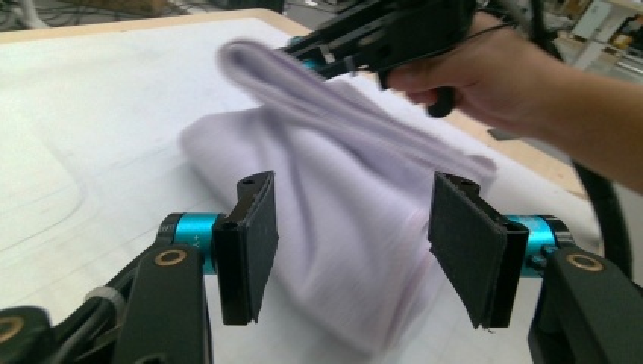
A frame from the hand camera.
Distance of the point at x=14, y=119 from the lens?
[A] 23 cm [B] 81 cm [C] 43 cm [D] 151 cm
[A]
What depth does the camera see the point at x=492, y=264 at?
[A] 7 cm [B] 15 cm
[A]
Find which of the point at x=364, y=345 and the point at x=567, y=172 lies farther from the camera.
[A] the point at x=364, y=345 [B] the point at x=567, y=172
[B]
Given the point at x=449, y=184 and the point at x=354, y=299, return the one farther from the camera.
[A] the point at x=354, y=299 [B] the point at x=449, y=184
[A]
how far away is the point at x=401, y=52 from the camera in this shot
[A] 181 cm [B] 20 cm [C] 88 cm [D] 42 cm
[B]
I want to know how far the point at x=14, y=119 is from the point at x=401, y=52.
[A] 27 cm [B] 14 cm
[A]
